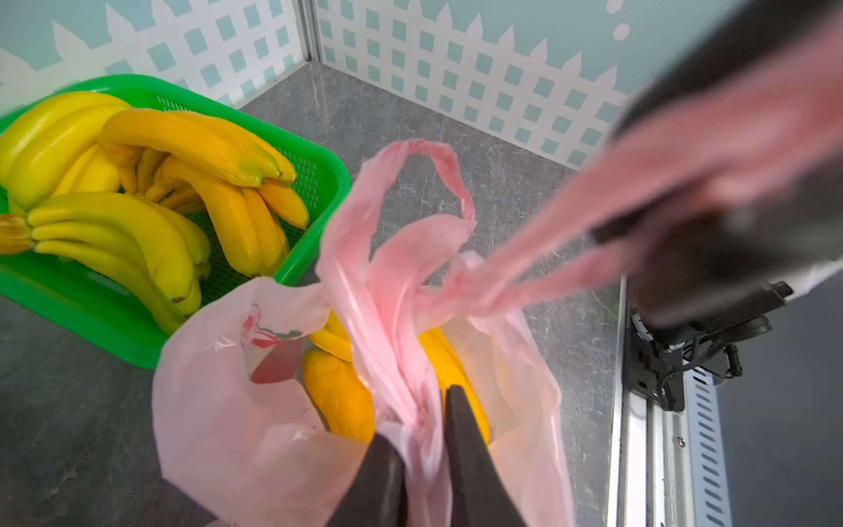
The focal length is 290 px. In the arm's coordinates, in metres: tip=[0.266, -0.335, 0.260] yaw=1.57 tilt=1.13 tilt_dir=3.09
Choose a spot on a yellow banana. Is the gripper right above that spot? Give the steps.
Yellow banana: at (279, 196)
Spot straight below the gripper: (425, 422)
Error right in the picture ≈ -0.162 m
Error up in the picture ≈ 0.255 m
Picture right, in the arm's axes = (cos(yaw), sin(yaw)) = (cos(1.57), sin(1.57)) = (0.001, 1.000)
Picture up, in the arm's axes = (-sin(yaw), cos(yaw)) = (-1.000, 0.001)
Move = error right * picture right + error up * picture up = -0.162 * (0.001, 1.000) + 0.255 * (-1.000, 0.001) = (-0.255, -0.162) m
Goal = tip + move = (0.266, -0.335) + (-0.255, -0.162) = (0.011, -0.497) m
Length of the move = sqrt((-0.255)^2 + (-0.162)^2) = 0.302 m
Lined up (within 0.02 m)? 0.302 >= 0.02, so no
